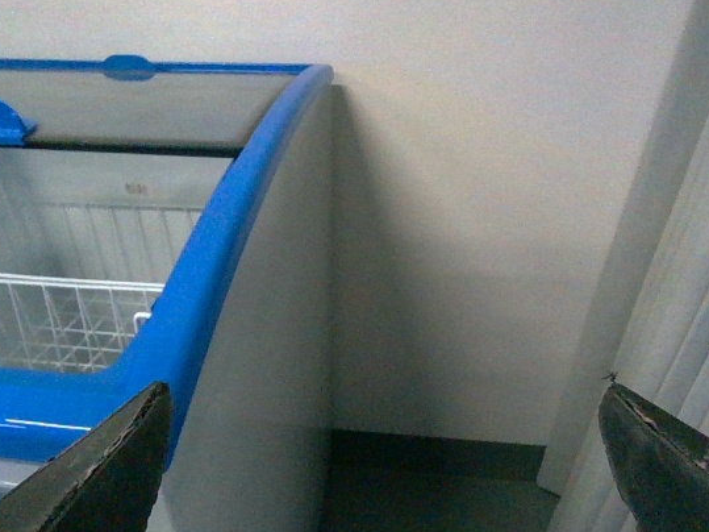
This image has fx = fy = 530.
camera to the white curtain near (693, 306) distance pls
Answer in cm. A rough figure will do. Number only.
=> 53
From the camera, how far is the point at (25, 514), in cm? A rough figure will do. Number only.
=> 6
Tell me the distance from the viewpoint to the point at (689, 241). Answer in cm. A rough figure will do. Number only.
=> 54
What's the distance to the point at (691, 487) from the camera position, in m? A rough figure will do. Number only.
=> 0.08
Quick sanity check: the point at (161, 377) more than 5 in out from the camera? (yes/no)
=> yes
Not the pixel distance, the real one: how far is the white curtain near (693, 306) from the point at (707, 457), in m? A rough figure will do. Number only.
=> 0.54
